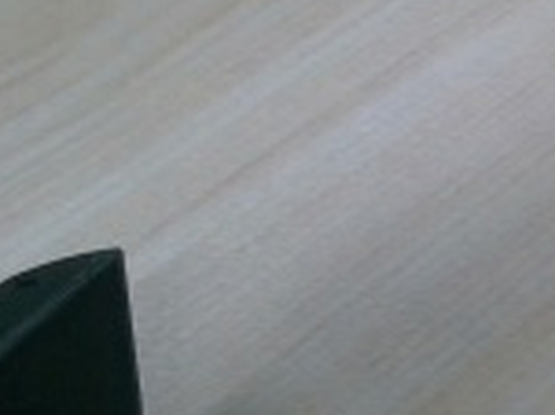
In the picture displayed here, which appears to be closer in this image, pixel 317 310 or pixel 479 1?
pixel 317 310

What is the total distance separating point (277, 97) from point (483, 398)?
2.36 inches

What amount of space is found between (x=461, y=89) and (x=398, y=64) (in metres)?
0.012

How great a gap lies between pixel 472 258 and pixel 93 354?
2.33 inches

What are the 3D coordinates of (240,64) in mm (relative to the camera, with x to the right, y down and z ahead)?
(-5, -24, 140)

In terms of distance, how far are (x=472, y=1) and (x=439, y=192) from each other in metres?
0.041

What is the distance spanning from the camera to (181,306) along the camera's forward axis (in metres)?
0.119

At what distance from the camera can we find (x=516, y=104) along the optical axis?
0.130 meters

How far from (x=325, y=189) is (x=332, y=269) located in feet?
0.045

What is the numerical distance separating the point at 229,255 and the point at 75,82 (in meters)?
0.042

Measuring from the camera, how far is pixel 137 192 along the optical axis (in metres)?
0.130

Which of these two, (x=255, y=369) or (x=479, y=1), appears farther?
(x=479, y=1)

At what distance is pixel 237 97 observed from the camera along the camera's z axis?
136mm

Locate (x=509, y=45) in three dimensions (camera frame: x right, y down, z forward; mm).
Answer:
(41, -29, 136)

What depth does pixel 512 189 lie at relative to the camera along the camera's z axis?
0.400ft

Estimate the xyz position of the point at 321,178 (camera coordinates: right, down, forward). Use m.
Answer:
(0.007, -0.005, 0.127)

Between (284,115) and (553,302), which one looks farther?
(284,115)

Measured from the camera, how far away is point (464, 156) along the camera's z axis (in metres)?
0.126

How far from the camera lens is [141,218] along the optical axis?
12.7 centimetres

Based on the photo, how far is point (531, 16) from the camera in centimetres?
13.8

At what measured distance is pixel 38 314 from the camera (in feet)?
0.244
